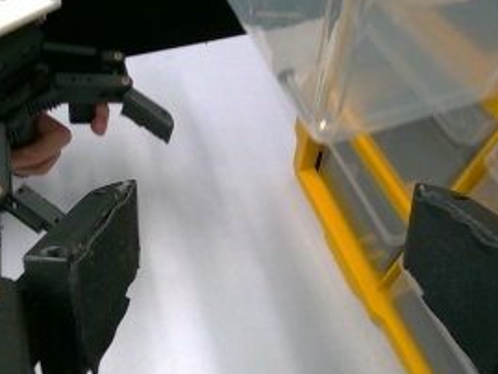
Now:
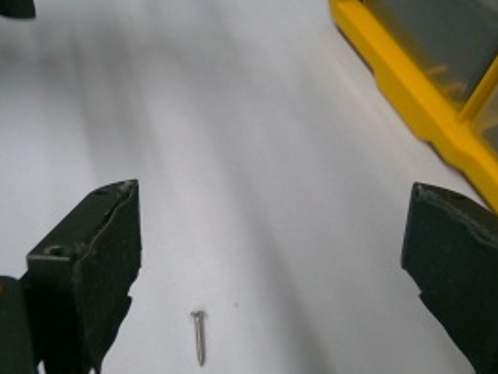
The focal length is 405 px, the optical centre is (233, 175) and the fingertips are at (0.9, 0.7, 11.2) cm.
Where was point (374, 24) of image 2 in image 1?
[325, 193]
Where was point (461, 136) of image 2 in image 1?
[378, 301]
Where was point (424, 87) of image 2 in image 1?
[355, 253]
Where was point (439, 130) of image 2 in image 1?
[362, 293]
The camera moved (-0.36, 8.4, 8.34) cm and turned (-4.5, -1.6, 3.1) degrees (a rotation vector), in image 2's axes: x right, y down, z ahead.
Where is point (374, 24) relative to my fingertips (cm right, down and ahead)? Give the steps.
Match in image 1: (325, 193)
Lens distortion: small
Without the rotation = (325, 193) rotated by (4.5, 1.6, -3.1) degrees = (337, 156)
Parallax in y = 156 - 24 = 132 px
Pixels from centre = 156 - 175 = -19 px
Depth = (focal length * move down - pixels from centre * move ahead) / parallax = (405 * 8.4 - (-19) * 8.34) / 132 = (3402 - (-158.46)) / 132 = 3560.46 / 132 = 27.0 cm
Right of the camera = (x - centre x) * depth / focal length = (374 - 233) * 27.0 / 405 = 9.4 cm
Down from the camera = (y - centre y) * depth / focal length = (24 - 175) * 27.0 / 405 = -10.1 cm
From the fingertips = (right, down, depth) - fingertips = (9.4, -10.1, 27.0) - (0.9, 0.7, 11.2) = (8.5, -10.8, 15.8) cm
Would closing now pinch that exact spot? no
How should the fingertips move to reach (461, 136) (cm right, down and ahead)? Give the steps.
Match in image 1: (378, 301)
Lens distortion: small
Without the rotation = (378, 301) rotated by (4.5, 1.6, -3.1) degrees = (394, 260)
Parallax in y = 260 - 136 = 124 px
Pixels from centre = 260 - 175 = 85 px
Depth = (focal length * move down - pixels from centre * move ahead) / parallax = (405 * 8.4 - 85 * 8.34) / 124 = (3402 - 708.9) / 124 = 2693.1 / 124 = 21.7 cm
Right of the camera ~ 12.4 cm
Down from the camera ~ -2.1 cm
From the fingertips = (right, down, depth) - fingertips = (12.4, -2.1, 21.7) - (0.9, 0.7, 11.2) = (11.5, -2.8, 10.5) cm
Would closing now pinch that exact spot? no
